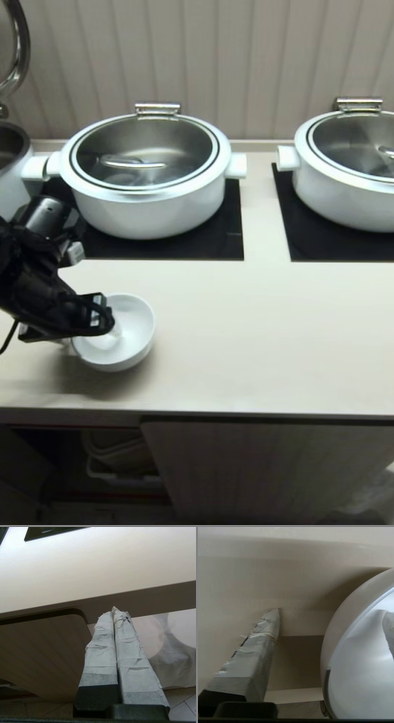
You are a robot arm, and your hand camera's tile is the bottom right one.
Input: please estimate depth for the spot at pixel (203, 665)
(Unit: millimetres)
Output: 153 millimetres
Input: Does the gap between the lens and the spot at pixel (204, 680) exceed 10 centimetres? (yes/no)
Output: Yes
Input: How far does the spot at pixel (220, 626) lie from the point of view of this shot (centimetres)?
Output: 14.7 centimetres
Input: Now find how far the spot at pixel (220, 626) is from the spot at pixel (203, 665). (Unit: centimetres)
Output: 3.6 centimetres
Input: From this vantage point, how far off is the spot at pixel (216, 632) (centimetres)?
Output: 14.8 centimetres
